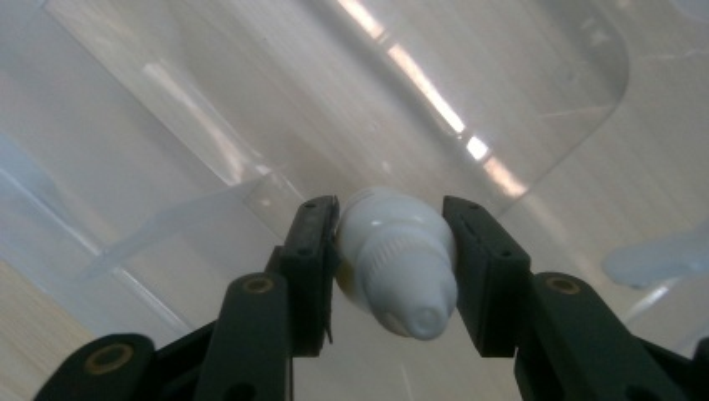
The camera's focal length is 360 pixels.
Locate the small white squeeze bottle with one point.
[397, 266]
